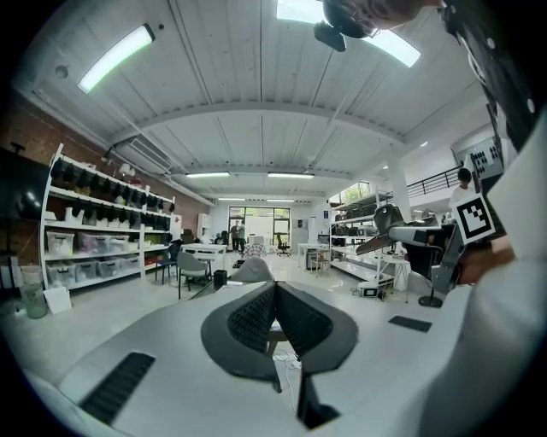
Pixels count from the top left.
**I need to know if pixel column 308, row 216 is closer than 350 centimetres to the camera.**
No.

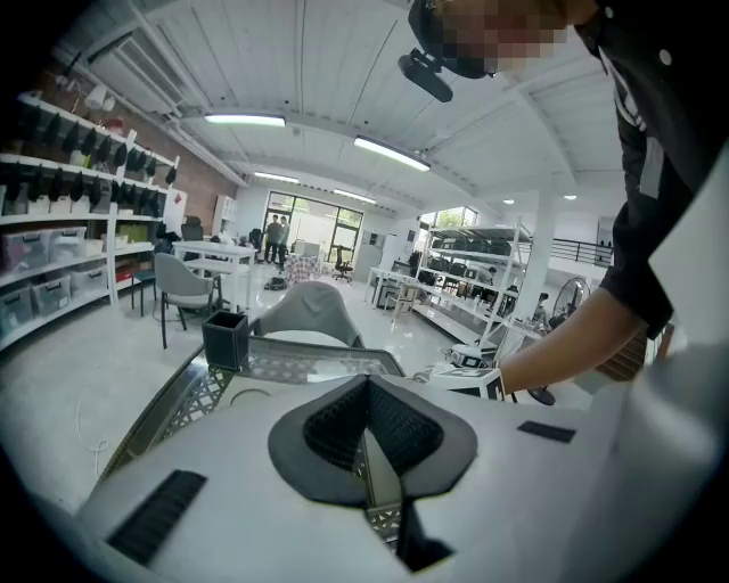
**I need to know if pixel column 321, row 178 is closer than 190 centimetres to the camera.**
No.

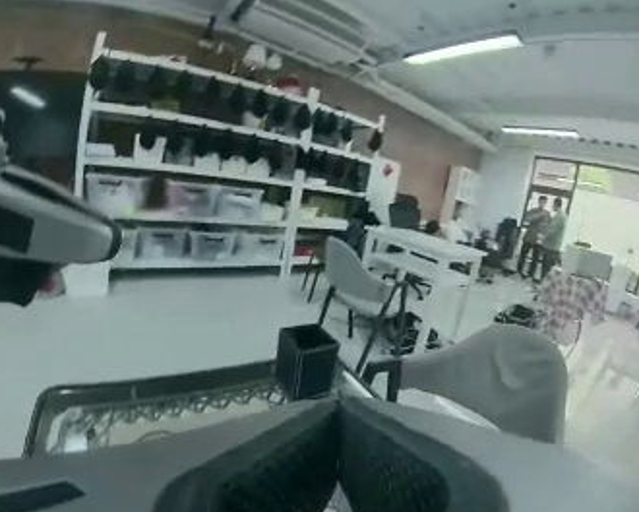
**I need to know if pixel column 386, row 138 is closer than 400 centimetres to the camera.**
Yes.

